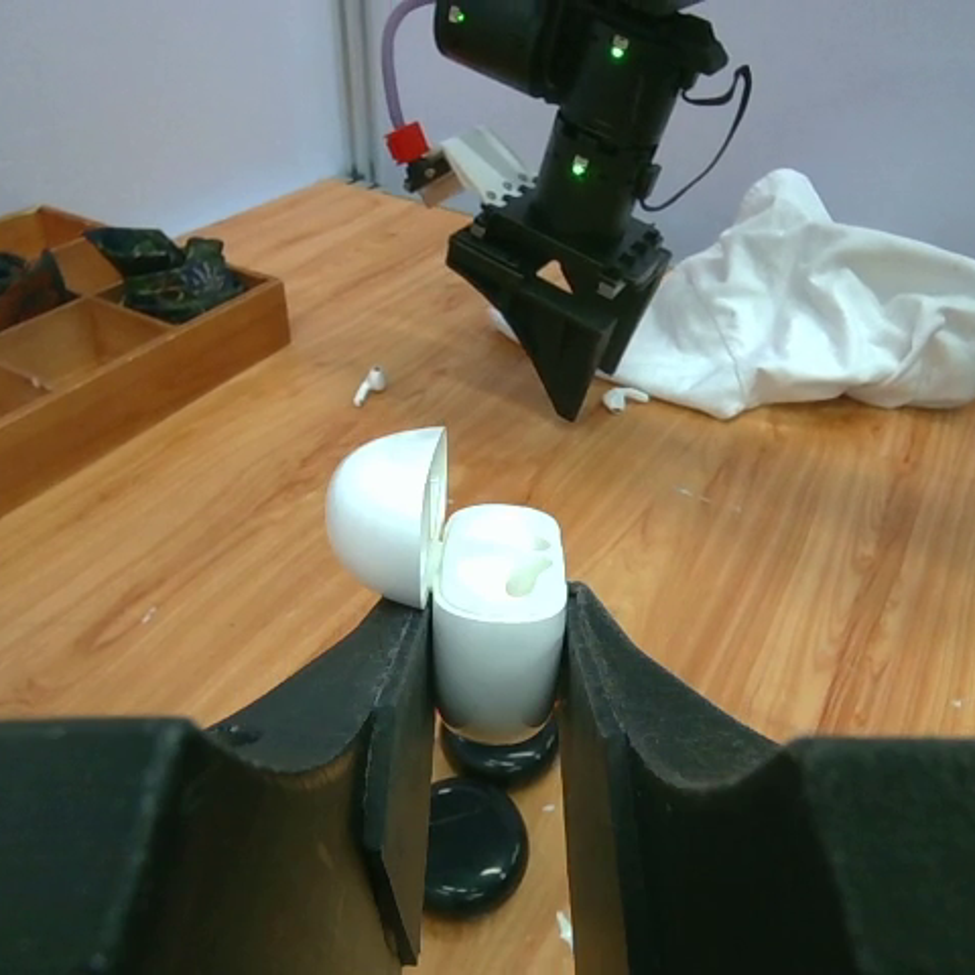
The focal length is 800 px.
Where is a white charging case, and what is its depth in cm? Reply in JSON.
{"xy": [492, 567], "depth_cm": 12.2}
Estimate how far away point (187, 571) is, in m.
0.39
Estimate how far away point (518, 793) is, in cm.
30.5
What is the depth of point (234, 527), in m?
0.42
